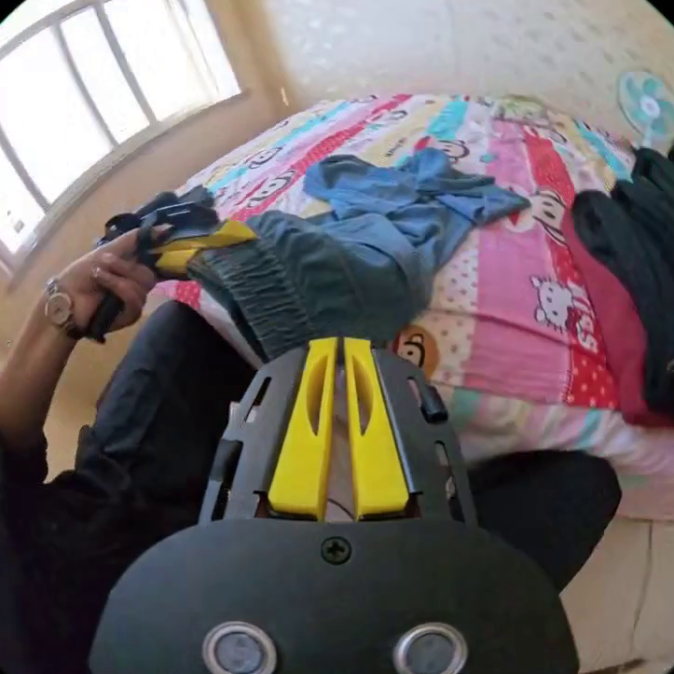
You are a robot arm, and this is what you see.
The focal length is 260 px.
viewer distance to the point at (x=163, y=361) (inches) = 14.1
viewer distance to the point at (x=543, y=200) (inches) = 13.7
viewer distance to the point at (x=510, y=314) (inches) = 9.4
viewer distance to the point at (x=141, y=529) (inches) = 7.7
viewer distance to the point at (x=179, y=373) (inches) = 14.4
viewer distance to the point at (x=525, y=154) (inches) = 18.5
